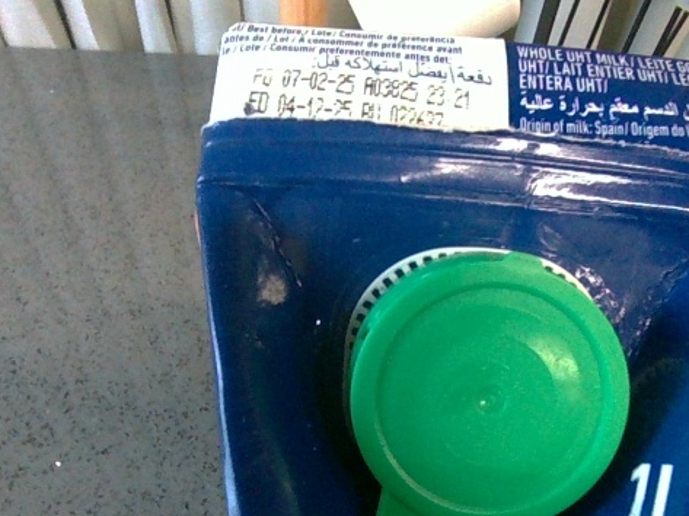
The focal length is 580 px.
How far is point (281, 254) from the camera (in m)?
0.067
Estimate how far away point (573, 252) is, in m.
0.069
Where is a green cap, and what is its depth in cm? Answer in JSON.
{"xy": [488, 384], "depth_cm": 6.4}
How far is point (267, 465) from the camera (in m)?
0.064
